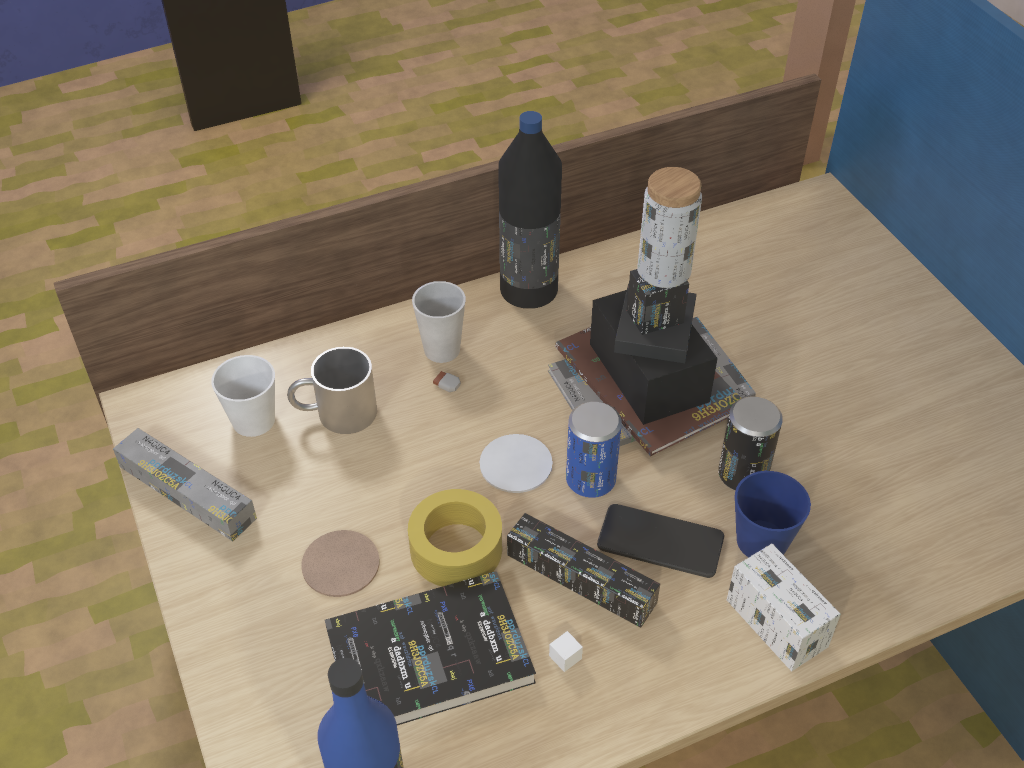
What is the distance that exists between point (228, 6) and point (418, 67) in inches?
23.83

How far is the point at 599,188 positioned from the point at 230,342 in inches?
25.09

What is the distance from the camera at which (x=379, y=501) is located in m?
1.569

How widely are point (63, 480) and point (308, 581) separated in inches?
45.80

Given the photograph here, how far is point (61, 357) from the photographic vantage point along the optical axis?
267.3 centimetres

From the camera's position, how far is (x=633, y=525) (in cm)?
153.2

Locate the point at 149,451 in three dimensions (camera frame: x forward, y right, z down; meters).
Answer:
(1.574, -0.472, 0.088)

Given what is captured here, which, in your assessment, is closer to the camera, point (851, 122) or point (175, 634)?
point (175, 634)

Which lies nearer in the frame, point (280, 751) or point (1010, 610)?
point (280, 751)

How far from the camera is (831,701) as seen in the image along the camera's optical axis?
210.9cm

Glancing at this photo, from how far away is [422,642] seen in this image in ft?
4.602

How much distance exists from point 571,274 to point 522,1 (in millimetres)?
2068

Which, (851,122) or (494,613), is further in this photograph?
(851,122)

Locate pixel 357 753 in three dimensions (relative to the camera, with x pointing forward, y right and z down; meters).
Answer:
(1.119, -0.143, 0.342)

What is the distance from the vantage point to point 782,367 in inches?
67.97

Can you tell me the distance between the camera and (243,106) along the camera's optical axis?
3239 mm

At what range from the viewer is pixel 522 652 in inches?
54.86
